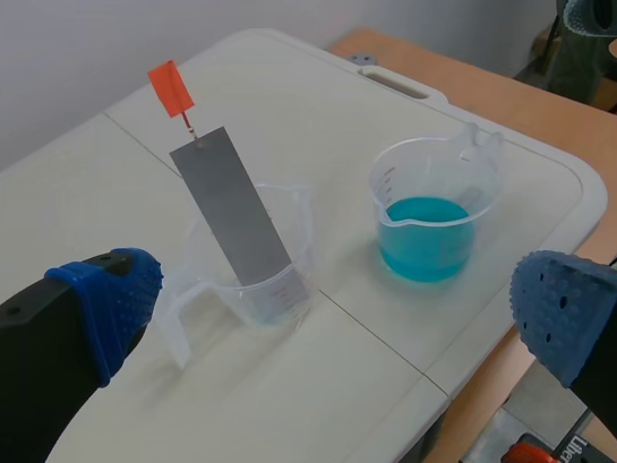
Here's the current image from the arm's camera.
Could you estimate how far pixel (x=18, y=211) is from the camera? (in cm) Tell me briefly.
Roughly 49.3 cm from the viewpoint.
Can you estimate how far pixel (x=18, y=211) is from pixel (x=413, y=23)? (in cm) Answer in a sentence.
My estimate is 110.3 cm.
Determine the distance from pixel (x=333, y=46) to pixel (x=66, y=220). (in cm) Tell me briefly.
About 79.0 cm, straight-line.
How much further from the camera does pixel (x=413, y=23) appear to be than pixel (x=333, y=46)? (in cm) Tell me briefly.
by 17.3 cm
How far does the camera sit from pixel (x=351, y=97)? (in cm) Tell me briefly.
About 54.8 cm.
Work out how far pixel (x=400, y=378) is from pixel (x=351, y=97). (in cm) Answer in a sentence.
It's about 35.2 cm.
